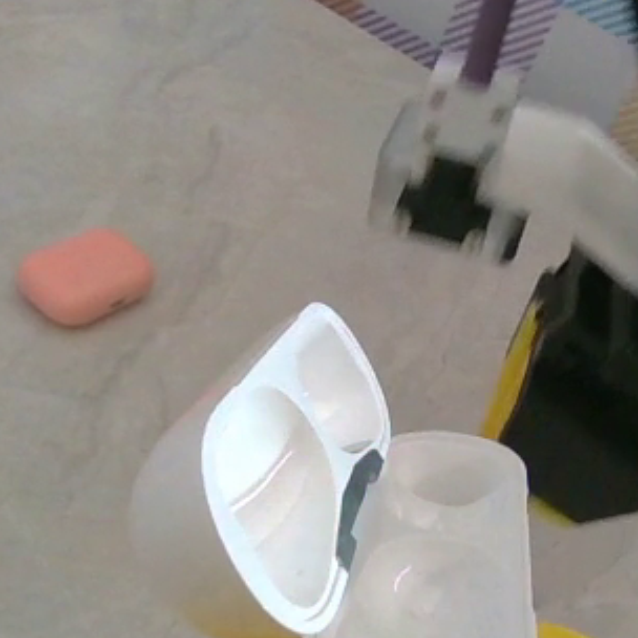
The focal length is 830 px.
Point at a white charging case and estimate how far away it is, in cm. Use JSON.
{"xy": [422, 603], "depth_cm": 8.0}
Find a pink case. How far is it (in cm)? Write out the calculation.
Location: (82, 275)
Edge pixels: (27, 304), (144, 252)
Apparent size = √((144 - 27)² + (304 - 252)²) = 128 px
Real size ≈ 6.1 cm
Depth = focal length × real size / apparent size = 830 × 6.1 / 128 = 39.6 cm
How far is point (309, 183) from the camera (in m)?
0.54
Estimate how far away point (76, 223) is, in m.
0.44
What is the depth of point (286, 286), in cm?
46.3
